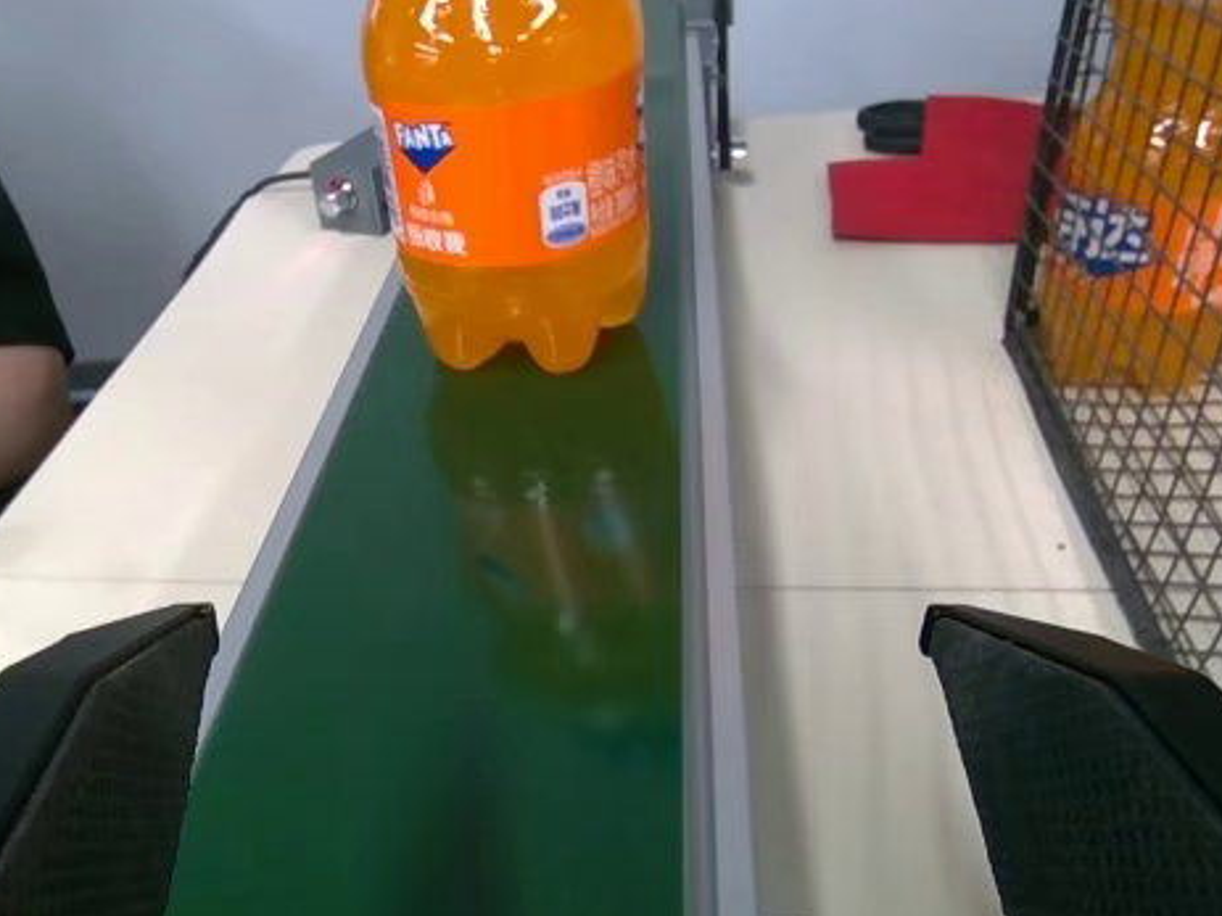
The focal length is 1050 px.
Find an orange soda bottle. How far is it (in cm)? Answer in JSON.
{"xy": [502, 32], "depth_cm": 22.0}
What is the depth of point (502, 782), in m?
0.158
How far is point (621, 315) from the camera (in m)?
0.262
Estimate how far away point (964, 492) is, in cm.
30.9
